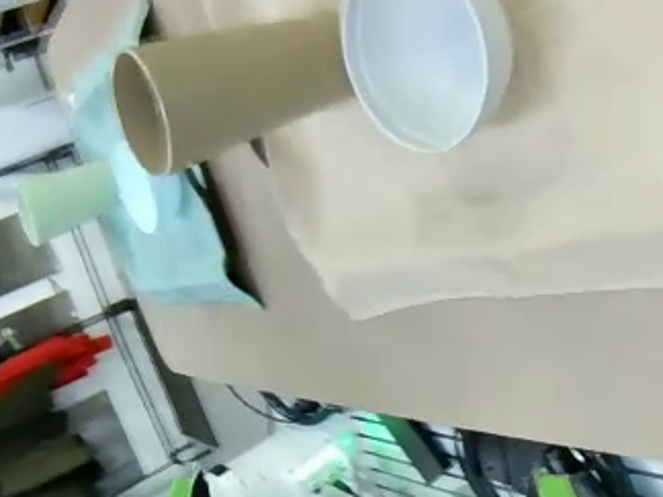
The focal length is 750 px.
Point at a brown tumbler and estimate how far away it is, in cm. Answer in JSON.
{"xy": [207, 93], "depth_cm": 42.6}
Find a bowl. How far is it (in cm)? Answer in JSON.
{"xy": [424, 27], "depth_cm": 42.5}
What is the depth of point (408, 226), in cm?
53.5
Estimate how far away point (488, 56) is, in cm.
39.0
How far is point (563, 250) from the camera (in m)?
0.44
